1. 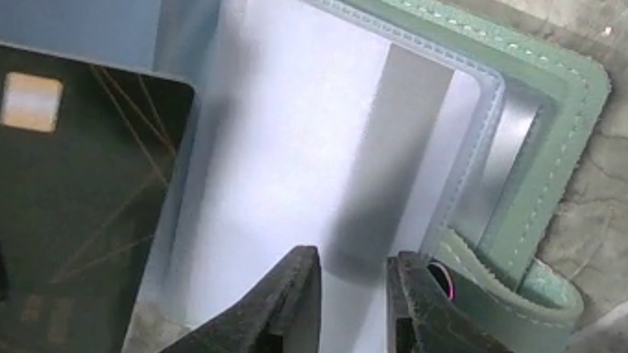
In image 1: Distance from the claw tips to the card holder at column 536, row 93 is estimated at 4.8 cm.
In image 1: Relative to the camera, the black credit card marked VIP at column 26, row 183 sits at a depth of 13.7 cm.
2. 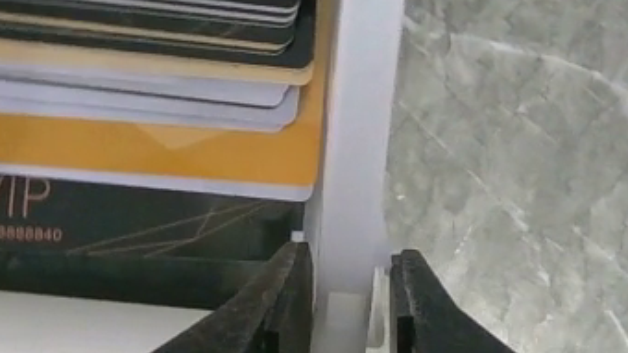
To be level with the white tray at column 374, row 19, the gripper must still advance 1.6 cm.
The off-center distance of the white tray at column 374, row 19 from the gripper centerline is 0.2 cm to the right.
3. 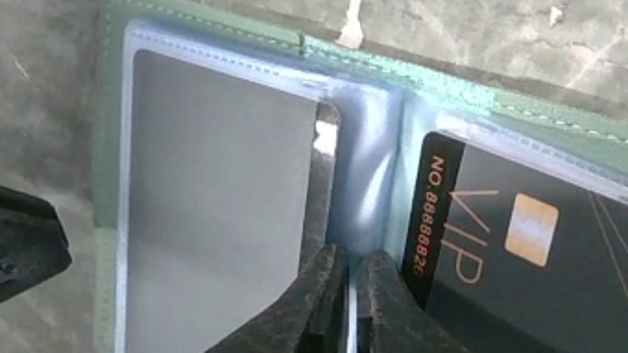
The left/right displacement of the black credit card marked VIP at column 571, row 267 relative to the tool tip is 3.7 cm to the right.
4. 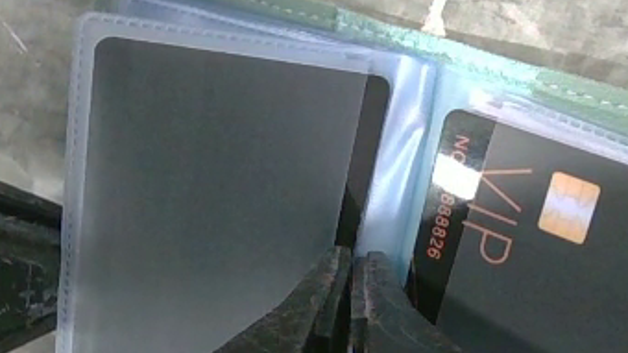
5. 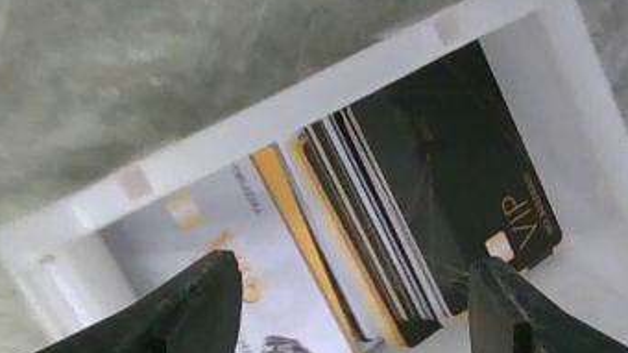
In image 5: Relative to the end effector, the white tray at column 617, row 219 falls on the right.
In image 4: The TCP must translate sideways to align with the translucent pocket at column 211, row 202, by 2.9 cm to the left.
